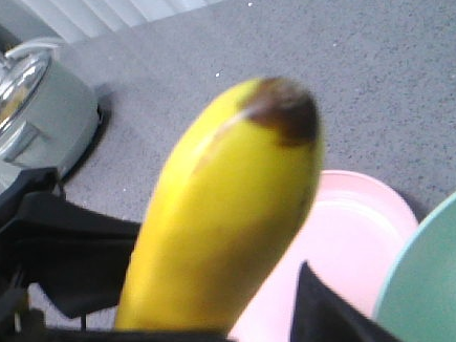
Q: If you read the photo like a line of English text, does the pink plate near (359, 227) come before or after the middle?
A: After.
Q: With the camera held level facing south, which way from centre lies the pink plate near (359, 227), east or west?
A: West.
